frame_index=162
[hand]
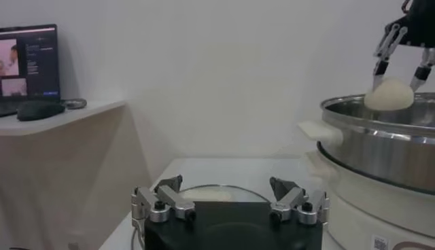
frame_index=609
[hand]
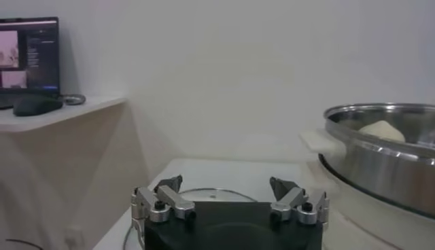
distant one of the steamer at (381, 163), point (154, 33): point (154, 33)
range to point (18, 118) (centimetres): 48.2
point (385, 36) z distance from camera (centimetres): 57.2
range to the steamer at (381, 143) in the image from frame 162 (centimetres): 25.6
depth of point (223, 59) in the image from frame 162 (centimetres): 67.6
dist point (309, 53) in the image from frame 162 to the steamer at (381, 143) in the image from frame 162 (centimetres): 44.6
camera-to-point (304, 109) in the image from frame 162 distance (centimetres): 66.6
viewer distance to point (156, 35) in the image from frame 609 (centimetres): 68.5
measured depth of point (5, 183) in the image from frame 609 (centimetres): 95.1
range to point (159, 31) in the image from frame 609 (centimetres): 68.1
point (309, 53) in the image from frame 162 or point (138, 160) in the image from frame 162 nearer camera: point (309, 53) in the image from frame 162
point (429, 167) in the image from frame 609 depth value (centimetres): 21.5
